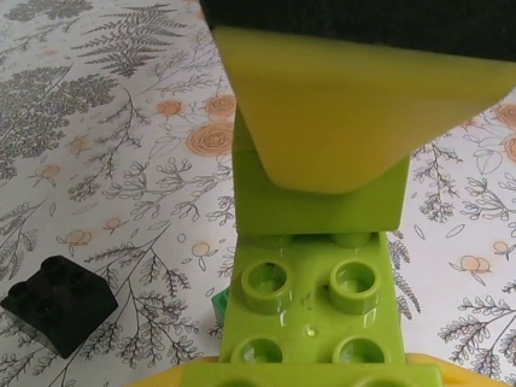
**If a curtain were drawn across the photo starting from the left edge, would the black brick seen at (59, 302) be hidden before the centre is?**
Yes.

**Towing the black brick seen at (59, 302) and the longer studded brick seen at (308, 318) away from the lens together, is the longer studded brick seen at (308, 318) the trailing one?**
Yes.

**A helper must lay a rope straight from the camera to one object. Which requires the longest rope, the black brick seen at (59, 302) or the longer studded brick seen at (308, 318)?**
The black brick.

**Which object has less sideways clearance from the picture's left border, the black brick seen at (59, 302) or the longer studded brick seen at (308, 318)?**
The black brick.

